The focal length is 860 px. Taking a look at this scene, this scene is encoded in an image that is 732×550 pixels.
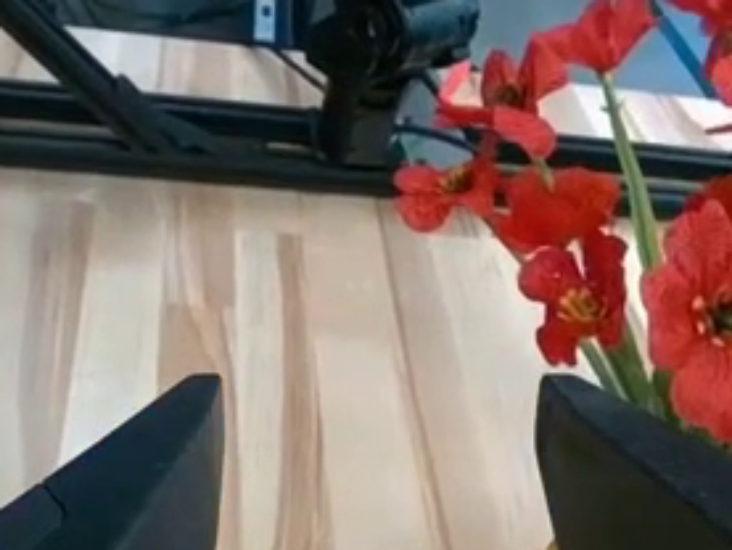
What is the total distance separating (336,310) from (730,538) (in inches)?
17.55

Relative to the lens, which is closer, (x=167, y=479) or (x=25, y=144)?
(x=167, y=479)

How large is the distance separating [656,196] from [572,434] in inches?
23.25

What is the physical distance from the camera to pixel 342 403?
0.46m

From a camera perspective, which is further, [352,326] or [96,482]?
[352,326]

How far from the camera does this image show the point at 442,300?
0.54 meters

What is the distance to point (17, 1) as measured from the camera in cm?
47.2

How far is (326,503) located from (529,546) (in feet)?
0.34

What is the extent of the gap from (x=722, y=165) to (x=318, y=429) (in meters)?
0.43

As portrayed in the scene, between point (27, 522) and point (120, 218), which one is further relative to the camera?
point (120, 218)

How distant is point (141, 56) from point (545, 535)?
461 mm

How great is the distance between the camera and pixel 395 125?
1.874ft

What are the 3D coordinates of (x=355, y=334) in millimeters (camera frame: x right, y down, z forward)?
(-7, 34, 500)

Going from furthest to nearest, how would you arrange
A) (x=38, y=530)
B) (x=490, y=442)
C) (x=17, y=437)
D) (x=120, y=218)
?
1. (x=120, y=218)
2. (x=490, y=442)
3. (x=17, y=437)
4. (x=38, y=530)

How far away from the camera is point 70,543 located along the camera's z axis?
0.206 ft

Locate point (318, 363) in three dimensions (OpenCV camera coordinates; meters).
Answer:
(-0.027, 0.049, 0.479)

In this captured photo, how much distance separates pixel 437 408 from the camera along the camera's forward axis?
47.4cm

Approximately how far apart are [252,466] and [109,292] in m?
0.14

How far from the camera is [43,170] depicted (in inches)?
21.40

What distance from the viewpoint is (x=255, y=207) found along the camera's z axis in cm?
56.4

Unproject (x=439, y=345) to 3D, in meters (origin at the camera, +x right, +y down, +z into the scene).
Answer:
(0.043, 0.041, 0.509)

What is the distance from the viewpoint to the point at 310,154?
588mm

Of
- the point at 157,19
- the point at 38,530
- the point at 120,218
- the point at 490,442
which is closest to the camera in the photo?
the point at 38,530
